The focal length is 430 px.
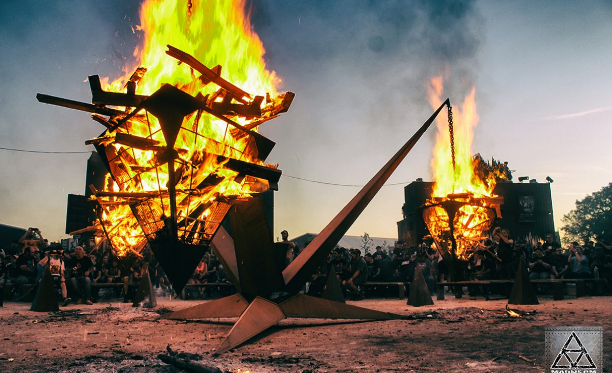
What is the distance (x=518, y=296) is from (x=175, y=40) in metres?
10.4

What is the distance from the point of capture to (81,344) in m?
6.52

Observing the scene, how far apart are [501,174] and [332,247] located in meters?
30.7

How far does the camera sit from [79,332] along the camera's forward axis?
771 cm

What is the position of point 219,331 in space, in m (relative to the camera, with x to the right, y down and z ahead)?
(-1.59, 2.67, 7.86)

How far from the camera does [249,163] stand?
6.21 meters

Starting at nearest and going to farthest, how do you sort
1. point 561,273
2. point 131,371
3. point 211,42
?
point 131,371 < point 211,42 < point 561,273

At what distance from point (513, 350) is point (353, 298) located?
35.1ft

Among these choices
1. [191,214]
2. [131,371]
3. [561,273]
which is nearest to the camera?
[131,371]

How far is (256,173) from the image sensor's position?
6387mm

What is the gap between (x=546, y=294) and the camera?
15.2 meters

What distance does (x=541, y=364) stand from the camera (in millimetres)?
4613

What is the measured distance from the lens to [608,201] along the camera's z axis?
71875mm

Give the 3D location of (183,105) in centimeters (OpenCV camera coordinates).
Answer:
(-154, -102, 541)

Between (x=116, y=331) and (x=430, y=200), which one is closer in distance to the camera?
(x=116, y=331)

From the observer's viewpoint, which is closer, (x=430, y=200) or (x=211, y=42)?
(x=211, y=42)

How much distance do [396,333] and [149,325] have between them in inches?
193

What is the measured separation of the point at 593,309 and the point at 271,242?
304 inches

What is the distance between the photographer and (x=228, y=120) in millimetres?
5863

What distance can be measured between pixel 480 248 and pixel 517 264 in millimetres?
1272

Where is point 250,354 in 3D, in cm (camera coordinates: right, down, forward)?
(-74, 226, 575)

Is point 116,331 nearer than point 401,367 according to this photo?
No

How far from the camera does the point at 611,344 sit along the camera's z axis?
547cm
